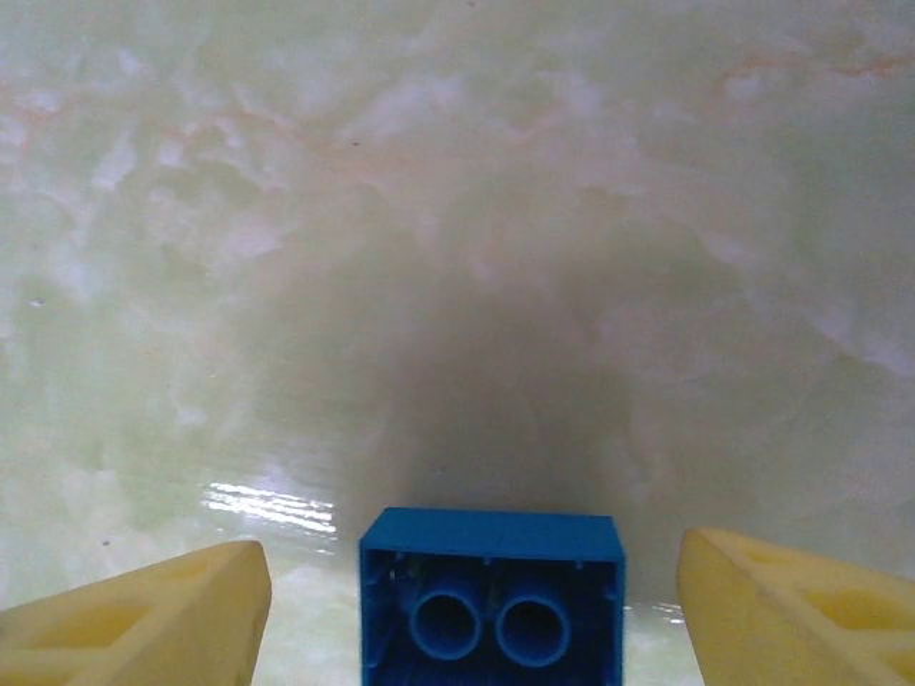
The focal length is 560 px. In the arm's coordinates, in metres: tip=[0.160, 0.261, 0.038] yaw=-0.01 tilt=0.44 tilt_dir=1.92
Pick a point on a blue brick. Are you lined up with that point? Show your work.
Blue brick: pixel (493, 600)
Going straight down, the gripper lands at: (480, 540)
Gap right in the picture ≈ 0.002 m
Gap up in the picture ≈ -0.014 m
Picture right, in the arm's axes = (cos(yaw), sin(yaw)) = (cos(-0.01), sin(-0.01)) = (1.000, -0.010)
Picture up, in the arm's axes = (-sin(yaw), cos(yaw)) = (0.010, 1.000)
Move = gap right × picture right + gap up × picture up = 0.002 × (1.000, -0.010) + (-0.014) × (0.010, 1.000) = (0.002, -0.014) m
Goal = tip + move = (0.160, 0.261) + (0.002, -0.014) = (0.162, 0.247) m
Distance to move = √(0.002² + (-0.014)²) = 0.014 m
Lined up (within 0.02 m)? 0.014 < 0.02, so yes
